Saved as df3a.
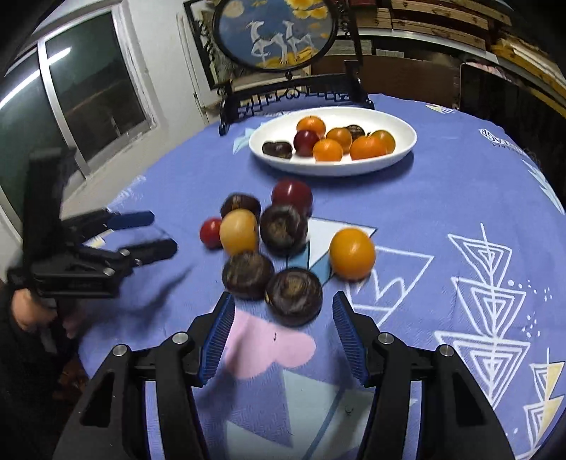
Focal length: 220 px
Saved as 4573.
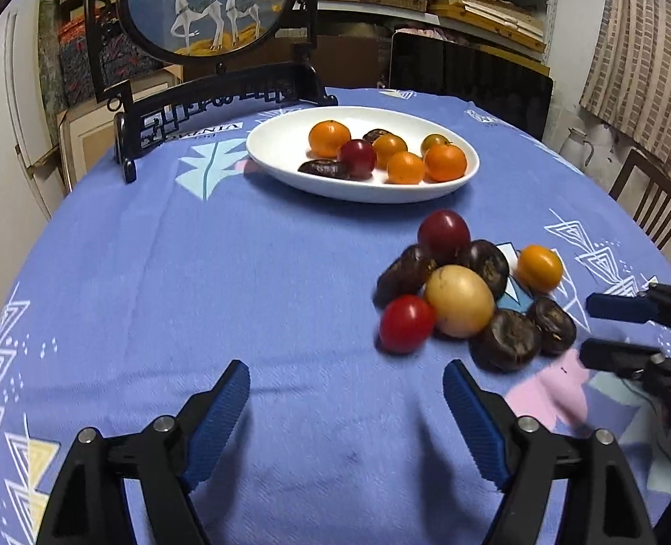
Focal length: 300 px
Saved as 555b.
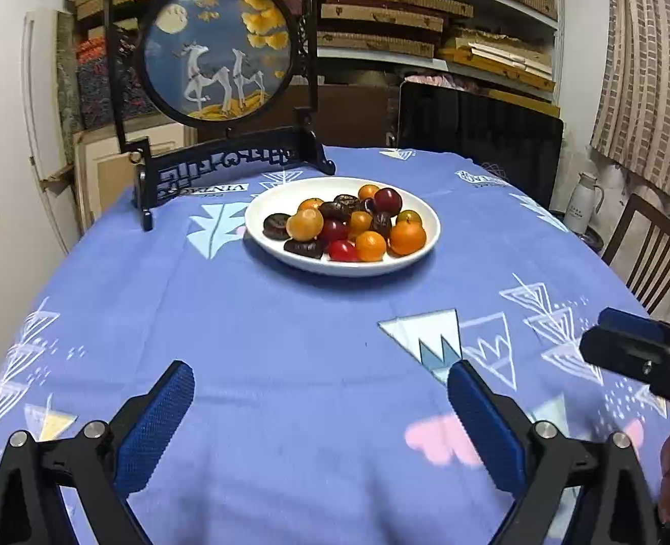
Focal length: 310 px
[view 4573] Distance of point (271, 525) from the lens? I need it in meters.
0.090

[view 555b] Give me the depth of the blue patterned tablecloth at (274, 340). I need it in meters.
0.273

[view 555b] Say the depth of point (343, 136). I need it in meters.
1.286

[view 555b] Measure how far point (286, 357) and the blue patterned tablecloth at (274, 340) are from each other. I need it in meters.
0.023

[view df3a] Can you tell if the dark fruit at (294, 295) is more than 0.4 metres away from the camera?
No

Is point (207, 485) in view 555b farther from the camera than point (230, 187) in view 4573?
No

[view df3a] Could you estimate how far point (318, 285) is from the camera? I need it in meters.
0.147

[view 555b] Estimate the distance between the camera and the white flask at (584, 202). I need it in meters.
1.122

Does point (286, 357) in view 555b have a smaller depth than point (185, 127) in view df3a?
Yes

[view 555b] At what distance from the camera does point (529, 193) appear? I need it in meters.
1.429

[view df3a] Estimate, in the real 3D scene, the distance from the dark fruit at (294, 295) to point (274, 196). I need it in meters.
0.103

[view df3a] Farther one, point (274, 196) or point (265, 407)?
point (274, 196)

